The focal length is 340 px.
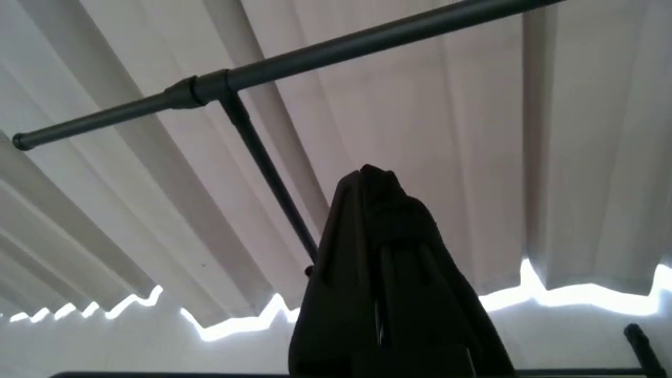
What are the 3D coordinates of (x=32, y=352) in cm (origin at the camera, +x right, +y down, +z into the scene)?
(-152.0, 80.8, 170.8)

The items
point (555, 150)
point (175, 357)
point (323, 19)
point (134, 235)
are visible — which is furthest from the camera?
point (175, 357)

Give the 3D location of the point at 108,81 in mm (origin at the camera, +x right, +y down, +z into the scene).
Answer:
(-562, -275, 844)

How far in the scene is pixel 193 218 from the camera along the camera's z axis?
1.12 m

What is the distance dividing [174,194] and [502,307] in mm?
1162

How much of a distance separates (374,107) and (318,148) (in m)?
0.19

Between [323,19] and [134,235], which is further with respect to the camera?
[134,235]

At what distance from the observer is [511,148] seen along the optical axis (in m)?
0.83

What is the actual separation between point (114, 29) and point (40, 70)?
0.25 m

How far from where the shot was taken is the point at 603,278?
106.0 cm

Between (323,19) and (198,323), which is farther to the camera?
(198,323)

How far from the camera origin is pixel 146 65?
792 mm

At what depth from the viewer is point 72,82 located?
83.3 cm

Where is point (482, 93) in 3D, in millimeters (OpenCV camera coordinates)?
(324, -214, 747)

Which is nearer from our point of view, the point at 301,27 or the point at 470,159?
the point at 301,27

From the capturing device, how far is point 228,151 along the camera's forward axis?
0.94 m

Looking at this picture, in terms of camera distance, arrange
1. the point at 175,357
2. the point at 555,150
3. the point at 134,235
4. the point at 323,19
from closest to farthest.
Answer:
1. the point at 323,19
2. the point at 555,150
3. the point at 134,235
4. the point at 175,357

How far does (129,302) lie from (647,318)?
6.927 ft

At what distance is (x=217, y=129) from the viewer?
89.8cm

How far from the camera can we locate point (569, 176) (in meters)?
0.86

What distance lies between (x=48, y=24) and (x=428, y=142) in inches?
35.91

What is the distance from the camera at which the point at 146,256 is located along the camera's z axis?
124.7 cm

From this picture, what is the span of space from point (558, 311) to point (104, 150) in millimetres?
1490
